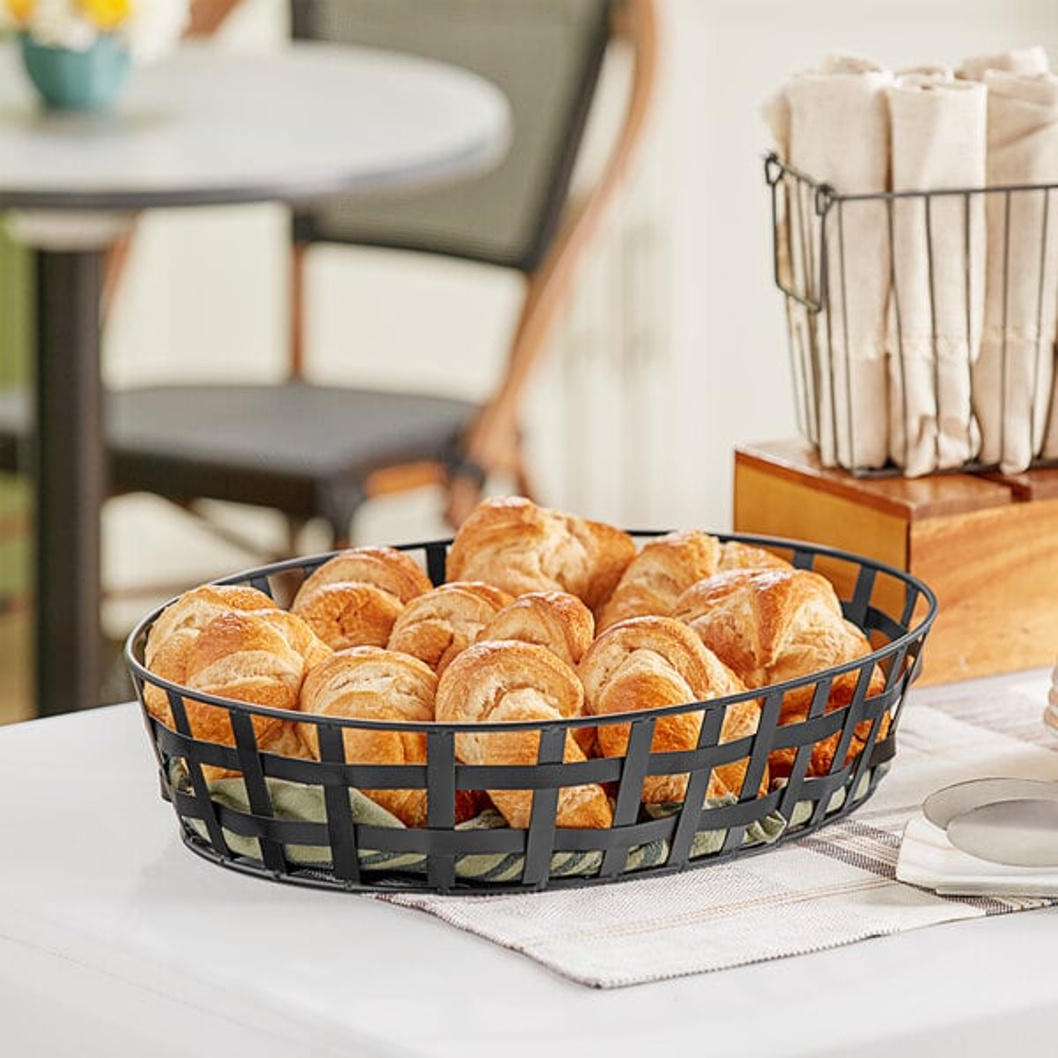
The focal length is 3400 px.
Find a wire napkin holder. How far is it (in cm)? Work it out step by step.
Location: (919, 321)
Edge pixels: (771, 152), (1032, 466)
Span in the image = √((1032 - 771)² + (466 - 152)²) = 408 px
Physical span ≈ 21.2 cm
Depth = focal length × physical span / span in the image = 3400 × 21.2 / 408 = 176.7 cm
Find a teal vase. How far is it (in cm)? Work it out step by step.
Location: (76, 73)
Edge pixels: (27, 71), (126, 76)
Span in the image = √((126 - 27)² + (76 - 71)²) = 99 px
Physical span ≈ 9.3 cm
Depth = focal length × physical span / span in the image = 3400 × 9.3 / 99 = 319.4 cm
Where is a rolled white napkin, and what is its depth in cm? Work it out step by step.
Location: (852, 249)
Edge pixels: (841, 55), (859, 464)
Span in the image = √((859 - 841)² + (464 - 55)²) = 409 px
Physical span ≈ 21.1 cm
Depth = focal length × physical span / span in the image = 3400 × 21.1 / 409 = 175.4 cm
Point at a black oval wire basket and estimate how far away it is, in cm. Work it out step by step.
Location: (535, 857)
Edge pixels: (175, 808), (894, 723)
Span in the image = √((894 - 175)² + (808 - 723)²) = 724 px
Physical span ≈ 30.6 cm
Depth = focal length × physical span / span in the image = 3400 × 30.6 / 724 = 143.7 cm
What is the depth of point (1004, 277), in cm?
175.7
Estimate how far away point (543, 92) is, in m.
3.79
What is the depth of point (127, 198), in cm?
275.7
